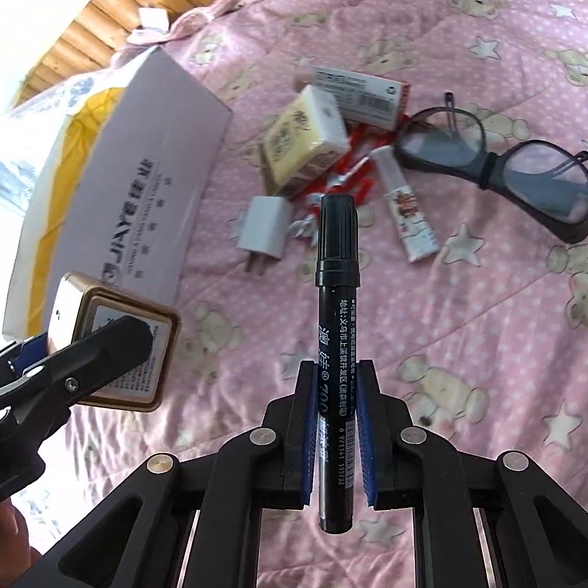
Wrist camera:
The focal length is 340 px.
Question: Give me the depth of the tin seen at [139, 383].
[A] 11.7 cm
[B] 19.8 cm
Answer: A

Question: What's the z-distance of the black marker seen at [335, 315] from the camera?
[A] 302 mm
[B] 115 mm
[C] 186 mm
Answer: B

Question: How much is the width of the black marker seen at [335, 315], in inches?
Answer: 0.5 in

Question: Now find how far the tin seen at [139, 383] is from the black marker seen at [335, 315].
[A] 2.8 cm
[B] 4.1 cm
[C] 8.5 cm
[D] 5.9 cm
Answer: C

